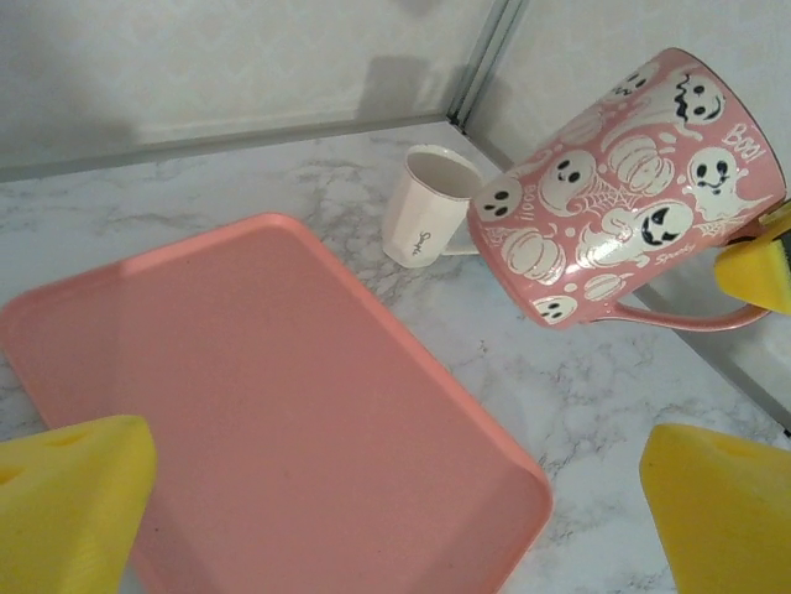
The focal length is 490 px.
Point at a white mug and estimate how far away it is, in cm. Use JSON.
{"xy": [427, 207], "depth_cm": 44.9}
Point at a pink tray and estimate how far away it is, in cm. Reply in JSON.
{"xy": [330, 463], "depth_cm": 35.9}
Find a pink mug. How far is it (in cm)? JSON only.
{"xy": [665, 167], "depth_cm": 19.2}
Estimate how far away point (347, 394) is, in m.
0.401
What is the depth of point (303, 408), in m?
0.380
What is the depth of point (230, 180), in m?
0.527
